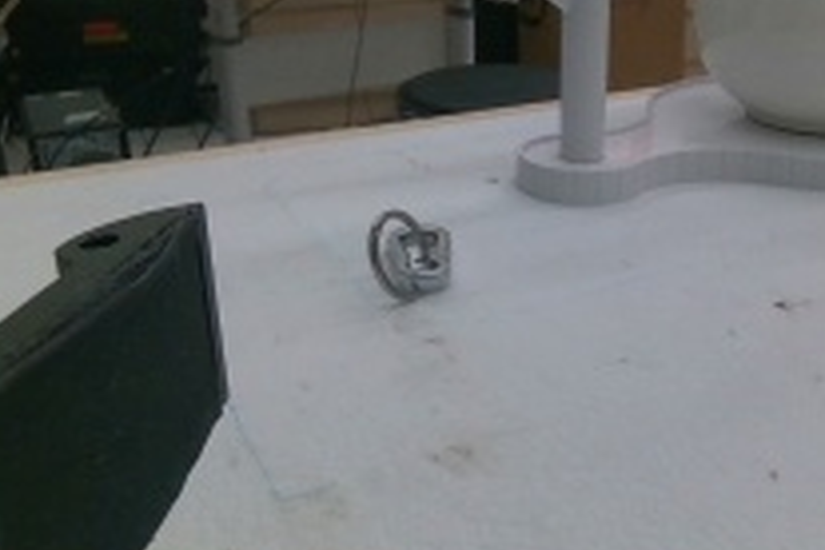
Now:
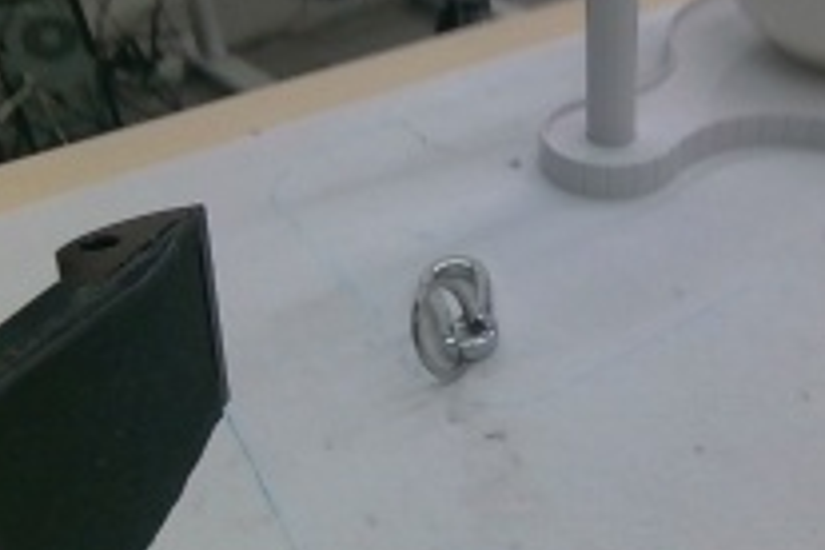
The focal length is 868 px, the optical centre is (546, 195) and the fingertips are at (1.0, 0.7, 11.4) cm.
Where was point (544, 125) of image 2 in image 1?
[522, 147]
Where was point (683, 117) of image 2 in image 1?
[650, 148]
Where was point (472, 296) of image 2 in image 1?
[431, 244]
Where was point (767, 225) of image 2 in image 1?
[718, 228]
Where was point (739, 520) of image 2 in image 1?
[653, 406]
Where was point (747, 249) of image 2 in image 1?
[696, 241]
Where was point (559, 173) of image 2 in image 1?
[532, 183]
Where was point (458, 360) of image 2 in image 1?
[410, 286]
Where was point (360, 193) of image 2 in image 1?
[347, 189]
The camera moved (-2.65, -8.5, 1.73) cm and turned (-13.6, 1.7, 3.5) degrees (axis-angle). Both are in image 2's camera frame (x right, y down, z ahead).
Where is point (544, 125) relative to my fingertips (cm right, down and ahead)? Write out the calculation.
In image 1: (522, 147)
Lens distortion: small
Corrected for the turn = (522, 147) rotated by (13.6, -1.7, -3.5) degrees = (485, -64)
Parallax in y = -64 − 125 = -189 px
Pixels from centre = -64 − 195 = -259 px
Depth = (focal length × move down − pixels from centre × move ahead) / parallax = (868 × (-8.5) − (-259) × 1.73) / (-189) = (-7378 − (-448.07)) / (-189) = -6929.93 / (-189) = 36.7 cm
Right of the camera = (x − centre x) × depth / focal length = (544 − 546) × 36.7 / 868 = -0.1 cm
Down from the camera = (y − centre y) × depth / focal length = (125 − 195) × 36.7 / 868 = -3.0 cm
Offset = (right, down, depth) − fingertips = (-0.1, -3.0, 36.7) − (1.0, 0.7, 11.4) = (-1.1, -3.7, 25.3) cm
Would closing now pinch that exact spot? no
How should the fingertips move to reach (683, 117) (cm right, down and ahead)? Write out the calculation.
In image 1: (650, 148)
Lens distortion: small
Corrected for the turn = (650, 148) rotated by (13.6, -1.7, -3.5) degrees = (618, -71)
Parallax in y = -71 − 117 = -188 px
Pixels from centre = -71 − 195 = -266 px
Depth = (focal length × move down − pixels from centre × move ahead) / parallax = (868 × (-8.5) − (-266) × 1.73) / (-188) = (-7378 − (-460.18)) / (-188) = -6917.82 / (-188) = 36.8 cm
Right of the camera = (x − centre x) × depth / focal length = (683 − 546) × 36.8 / 868 = 5.8 cm
Down from the camera = (y − centre y) × depth / focal length = (117 − 195) × 36.8 / 868 = -3.3 cm
Offset = (right, down, depth) − fingertips = (5.8, -3.3, 36.8) − (1.0, 0.7, 11.4) = (4.8, -4.0, 25.4) cm
Would closing now pinch that exact spot? no
